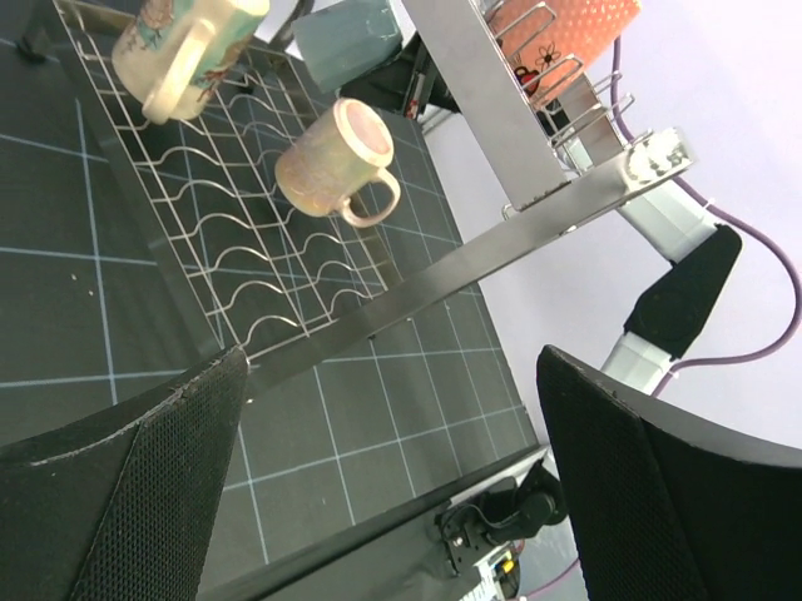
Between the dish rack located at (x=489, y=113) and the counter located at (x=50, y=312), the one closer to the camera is the dish rack.
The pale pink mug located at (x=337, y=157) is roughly five inches across.
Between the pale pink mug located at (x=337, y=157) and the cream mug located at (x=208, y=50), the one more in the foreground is the cream mug.
